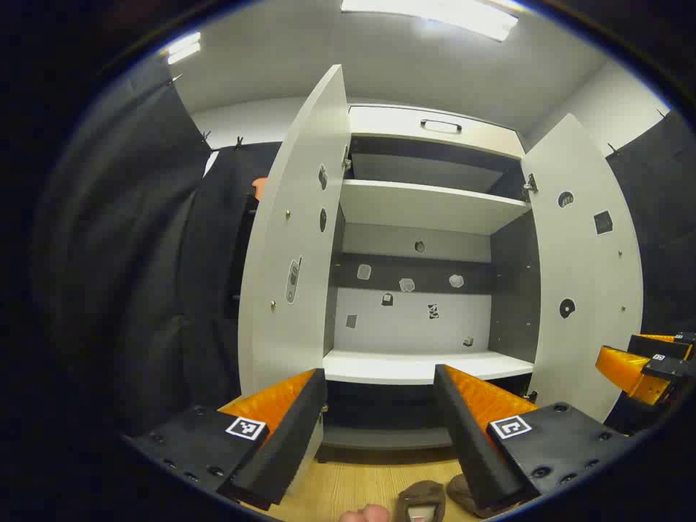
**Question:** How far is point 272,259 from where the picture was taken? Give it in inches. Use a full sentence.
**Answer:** Seen from the camera, point 272,259 lies at a depth of 7.6 inches.

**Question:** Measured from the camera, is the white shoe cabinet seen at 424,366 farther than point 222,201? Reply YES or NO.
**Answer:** NO

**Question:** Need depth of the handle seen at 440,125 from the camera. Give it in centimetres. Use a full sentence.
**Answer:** Seen from the camera, the handle seen at 440,125 lies at a depth of 51.0 centimetres.

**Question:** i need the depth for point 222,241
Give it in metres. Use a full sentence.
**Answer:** The depth of point 222,241 is 0.930 metres.

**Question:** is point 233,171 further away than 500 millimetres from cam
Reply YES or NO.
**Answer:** YES

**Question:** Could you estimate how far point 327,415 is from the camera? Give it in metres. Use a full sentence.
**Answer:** From where the picture was taken, point 327,415 is about 0.524 metres away.

